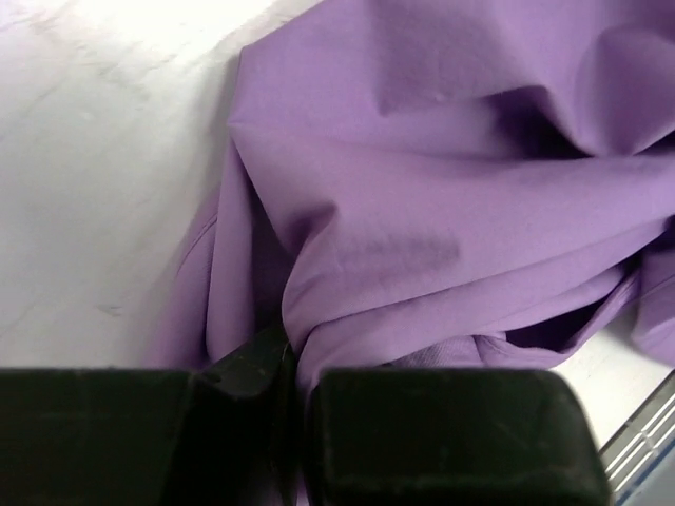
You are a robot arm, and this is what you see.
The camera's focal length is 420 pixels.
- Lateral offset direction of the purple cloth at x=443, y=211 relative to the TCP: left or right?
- Right.
